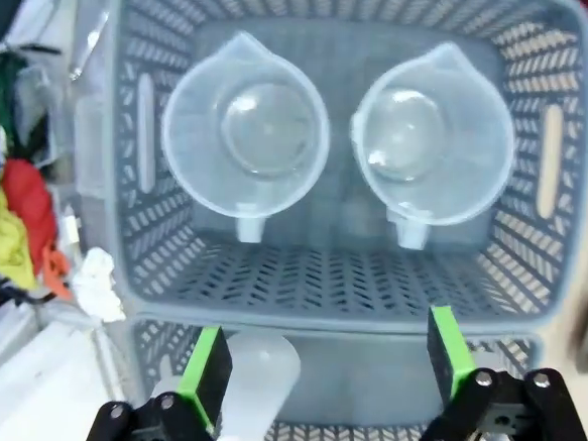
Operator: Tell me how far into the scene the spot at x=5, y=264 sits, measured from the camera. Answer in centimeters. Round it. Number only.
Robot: 109
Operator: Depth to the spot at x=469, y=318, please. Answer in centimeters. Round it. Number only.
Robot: 22
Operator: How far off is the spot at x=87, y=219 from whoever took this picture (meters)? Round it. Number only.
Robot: 1.30
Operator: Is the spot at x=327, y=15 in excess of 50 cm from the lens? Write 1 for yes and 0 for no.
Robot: 0
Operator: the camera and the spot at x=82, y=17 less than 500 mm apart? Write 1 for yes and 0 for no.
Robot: 0
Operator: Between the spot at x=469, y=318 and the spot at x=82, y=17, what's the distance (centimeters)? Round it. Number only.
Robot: 156
